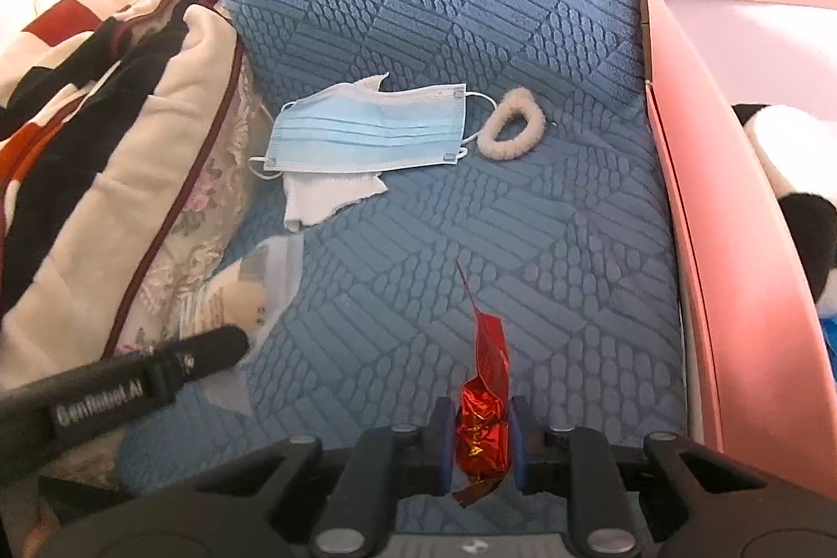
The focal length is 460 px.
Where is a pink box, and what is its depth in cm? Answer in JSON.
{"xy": [750, 286], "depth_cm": 13.0}
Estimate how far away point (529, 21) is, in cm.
31.5
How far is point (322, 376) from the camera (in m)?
0.26
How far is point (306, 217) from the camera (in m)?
0.35
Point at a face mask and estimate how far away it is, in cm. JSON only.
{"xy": [370, 131], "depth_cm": 37.7}
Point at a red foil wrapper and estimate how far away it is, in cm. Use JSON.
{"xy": [484, 411], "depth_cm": 13.6}
